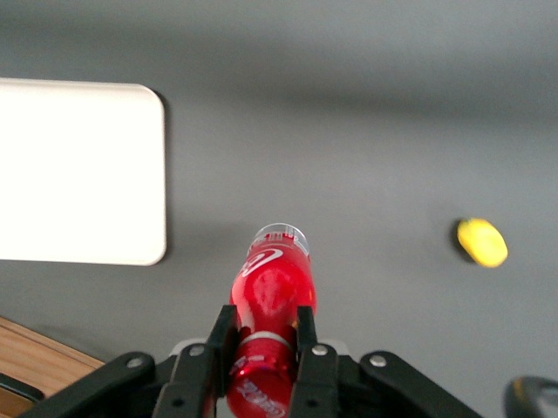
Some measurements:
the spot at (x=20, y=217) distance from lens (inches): 20
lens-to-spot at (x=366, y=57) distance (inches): 19
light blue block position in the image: can't see any light blue block
